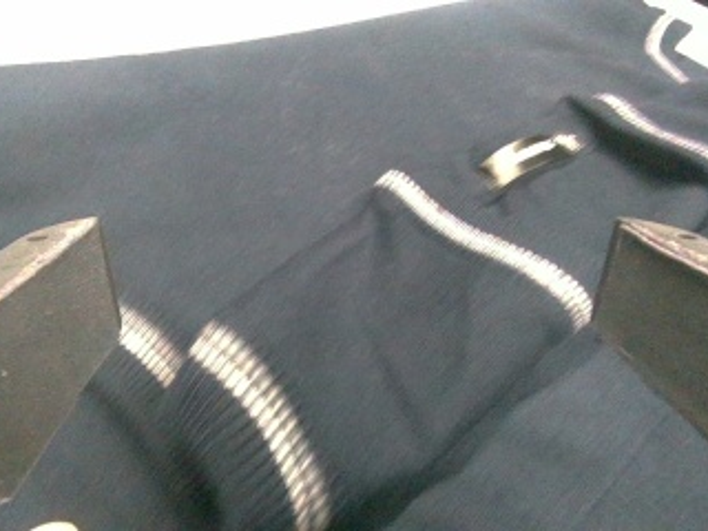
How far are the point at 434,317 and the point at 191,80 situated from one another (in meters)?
0.166

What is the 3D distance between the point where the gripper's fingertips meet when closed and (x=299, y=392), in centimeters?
5.9

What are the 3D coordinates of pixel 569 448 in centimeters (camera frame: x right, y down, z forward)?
(6.6, 5.6, 14.9)

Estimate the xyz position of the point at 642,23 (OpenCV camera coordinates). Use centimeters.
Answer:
(21.5, -18.1, 36.6)

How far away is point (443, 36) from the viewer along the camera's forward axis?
0.314 m

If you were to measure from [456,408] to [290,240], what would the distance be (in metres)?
0.085

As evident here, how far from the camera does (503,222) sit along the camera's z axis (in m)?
0.213

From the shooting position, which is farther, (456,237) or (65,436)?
(456,237)

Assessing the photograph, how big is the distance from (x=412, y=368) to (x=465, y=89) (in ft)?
0.620

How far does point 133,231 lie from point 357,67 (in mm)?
164

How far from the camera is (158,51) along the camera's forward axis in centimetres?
24.6

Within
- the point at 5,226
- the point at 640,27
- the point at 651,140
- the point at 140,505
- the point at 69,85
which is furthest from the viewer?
the point at 640,27

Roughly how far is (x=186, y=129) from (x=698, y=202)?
25.1 centimetres

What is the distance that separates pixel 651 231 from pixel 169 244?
14.7cm

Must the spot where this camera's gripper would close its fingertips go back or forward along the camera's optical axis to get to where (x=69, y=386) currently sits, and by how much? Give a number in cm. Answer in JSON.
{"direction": "back", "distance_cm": 3.5}

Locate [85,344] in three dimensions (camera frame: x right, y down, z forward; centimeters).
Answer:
(-4.5, 1.3, 7.8)

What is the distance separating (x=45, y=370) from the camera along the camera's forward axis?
6.7 cm

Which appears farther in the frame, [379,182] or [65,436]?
[379,182]

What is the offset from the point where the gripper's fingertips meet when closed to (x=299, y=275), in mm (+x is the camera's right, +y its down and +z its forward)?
(-20, 8, 67)

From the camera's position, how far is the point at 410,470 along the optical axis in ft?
0.452

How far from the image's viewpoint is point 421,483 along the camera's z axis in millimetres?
136

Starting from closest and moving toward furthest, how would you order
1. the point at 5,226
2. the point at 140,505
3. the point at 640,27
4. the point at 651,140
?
1. the point at 140,505
2. the point at 5,226
3. the point at 651,140
4. the point at 640,27

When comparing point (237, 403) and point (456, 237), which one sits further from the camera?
point (456, 237)

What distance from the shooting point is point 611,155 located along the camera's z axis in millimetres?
264

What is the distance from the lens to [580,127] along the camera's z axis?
0.910 feet

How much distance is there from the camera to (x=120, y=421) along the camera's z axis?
0.430 feet

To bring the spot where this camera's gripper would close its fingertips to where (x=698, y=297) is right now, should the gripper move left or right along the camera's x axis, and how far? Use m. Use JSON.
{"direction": "right", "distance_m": 0.048}
